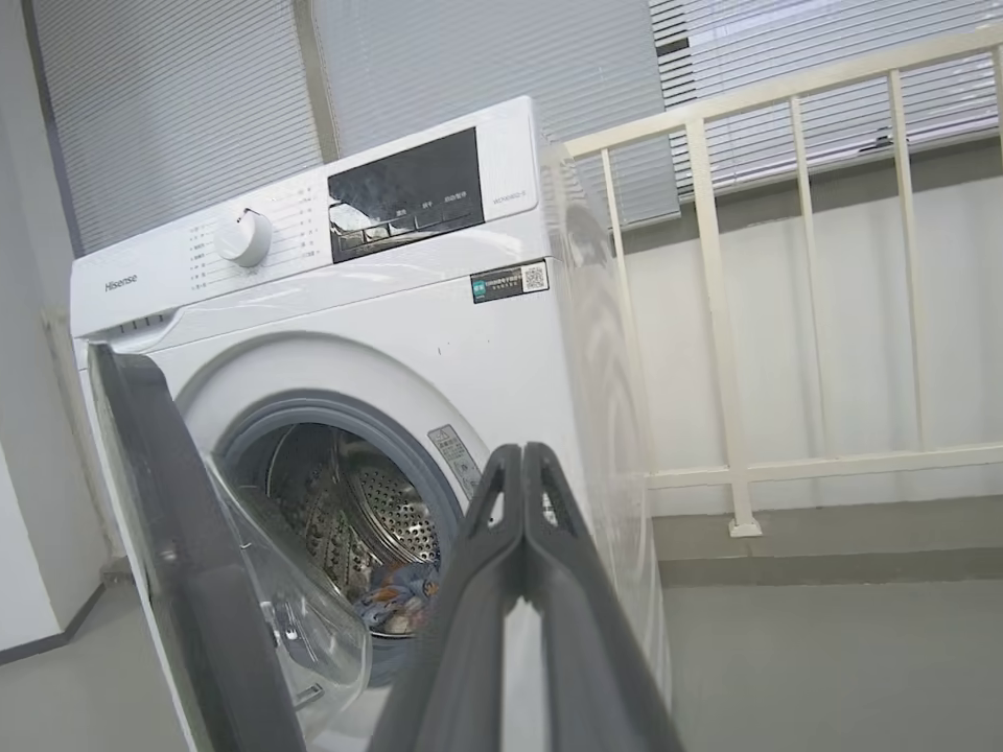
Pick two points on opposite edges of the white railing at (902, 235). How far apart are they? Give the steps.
Real size ≈ 83.6 cm
Endpoints: (864, 56), (951, 466)
Apparent size = sqrt((951 - 864)^2 + (466 - 56)^2) = 419 px
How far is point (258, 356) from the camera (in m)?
0.503
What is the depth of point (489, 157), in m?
0.408
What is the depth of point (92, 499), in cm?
160.6
